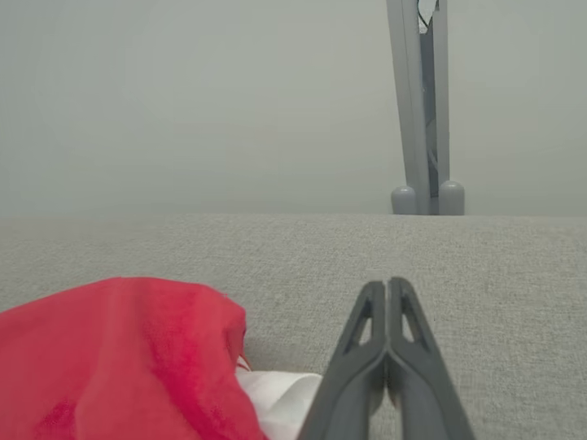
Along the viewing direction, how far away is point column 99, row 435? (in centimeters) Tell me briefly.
Depth: 12.2 centimeters.
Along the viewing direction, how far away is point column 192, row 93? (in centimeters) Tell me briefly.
Depth: 65.4 centimeters.
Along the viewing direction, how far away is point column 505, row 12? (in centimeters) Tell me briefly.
Depth: 44.2 centimeters.
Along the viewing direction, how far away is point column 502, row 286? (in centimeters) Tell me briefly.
Depth: 21.7 centimeters.
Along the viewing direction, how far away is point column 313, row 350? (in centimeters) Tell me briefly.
Depth: 20.9 centimeters.
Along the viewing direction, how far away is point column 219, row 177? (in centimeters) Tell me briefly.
Depth: 72.5 centimeters.
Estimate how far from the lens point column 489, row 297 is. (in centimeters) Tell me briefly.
Maybe 21.2 centimeters.
